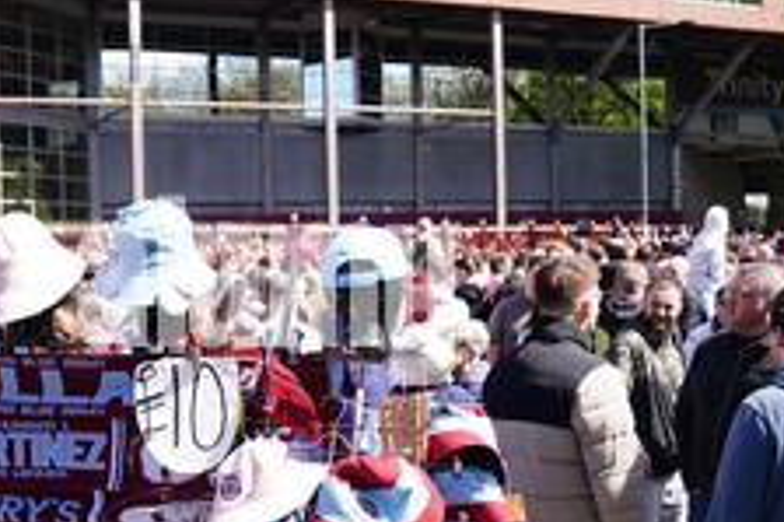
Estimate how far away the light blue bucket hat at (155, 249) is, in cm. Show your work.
Edge pixels: (95, 276), (215, 276)
True span ~ 26.2 cm
Span in pixels = 215 - 95 = 120 px
Focal length ~ 1380 px
Distance = focal length * true span / span in pixels = 1380 * 26.2 / 120 = 301.3 cm
